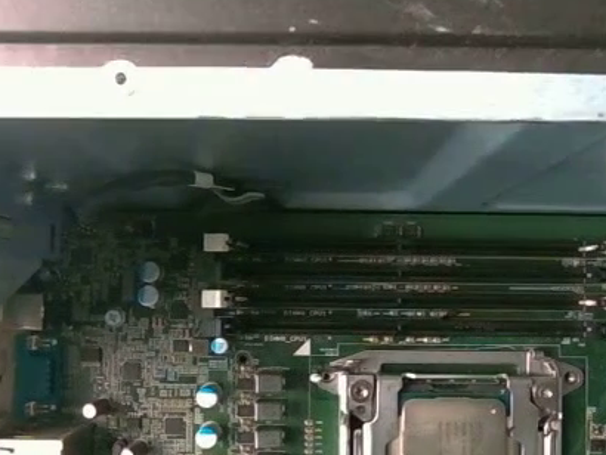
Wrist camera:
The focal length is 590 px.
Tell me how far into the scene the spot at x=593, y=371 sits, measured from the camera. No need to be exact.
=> 9 inches
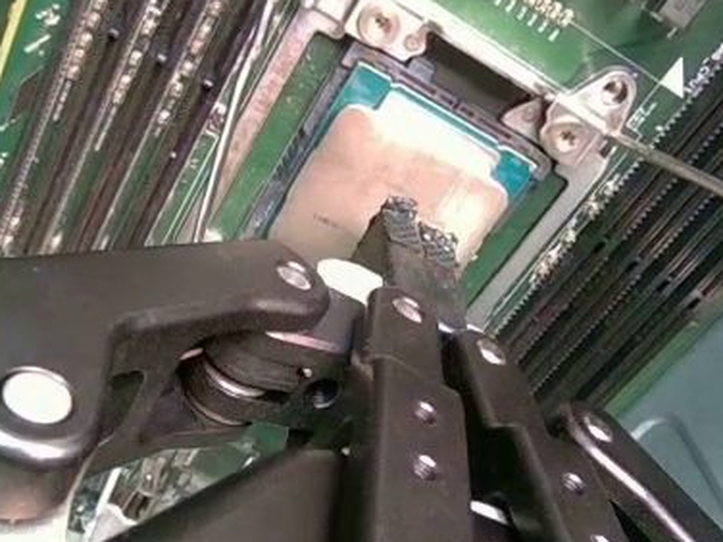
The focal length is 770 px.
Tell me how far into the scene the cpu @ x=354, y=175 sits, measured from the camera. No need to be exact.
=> 6 inches
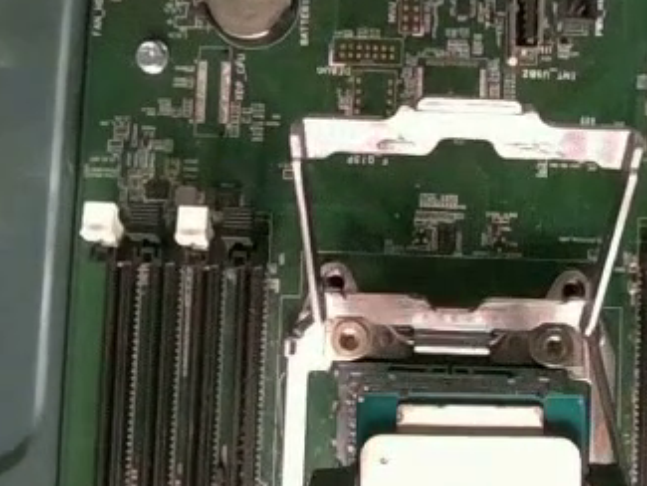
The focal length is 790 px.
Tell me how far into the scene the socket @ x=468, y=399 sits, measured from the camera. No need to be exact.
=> 6 inches
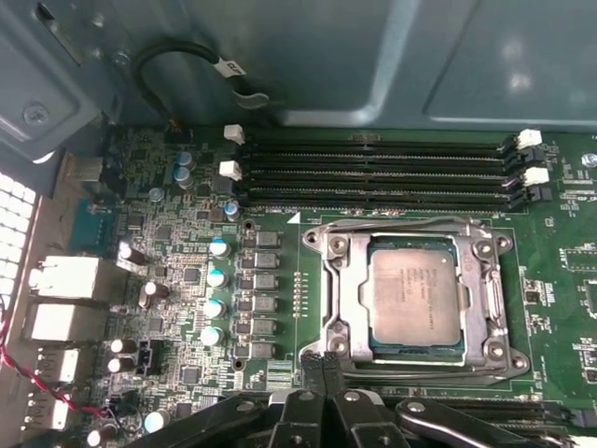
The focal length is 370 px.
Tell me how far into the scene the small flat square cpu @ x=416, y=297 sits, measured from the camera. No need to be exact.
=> 7 inches
